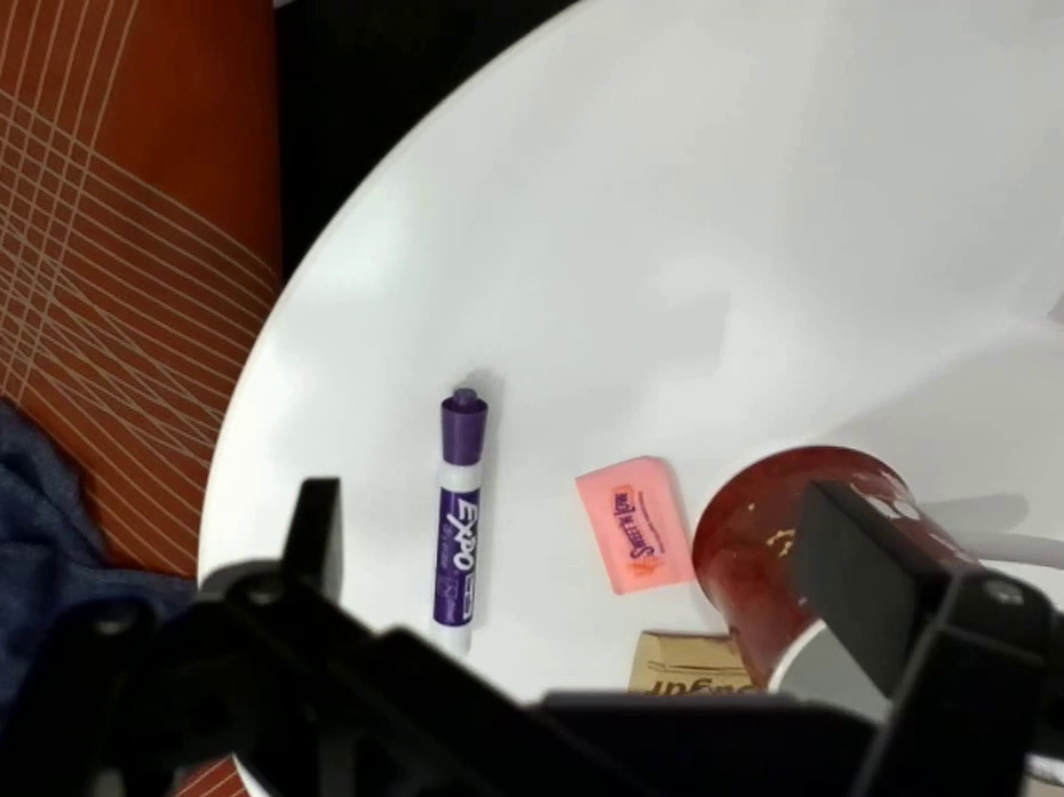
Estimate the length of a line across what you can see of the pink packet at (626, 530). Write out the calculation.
Real size ≈ 3.6 cm
Opposite edges: (596, 540), (681, 514)
Size in pixels = √((681 − 596)² + (540 − 514)²) = 89 px
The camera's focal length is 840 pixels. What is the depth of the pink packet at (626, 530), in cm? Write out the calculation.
Distance = focal length × real size ÷ size in pixels = 840 × 3.6 ÷ 89 = 34.0 cm
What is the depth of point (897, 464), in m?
0.333
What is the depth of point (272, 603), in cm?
11.2
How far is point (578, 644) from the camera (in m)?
0.377
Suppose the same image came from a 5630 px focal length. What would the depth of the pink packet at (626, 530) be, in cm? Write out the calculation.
Distance = focal length × real size ÷ size in pixels = 5630 × 3.6 ÷ 89 = 227.7 cm
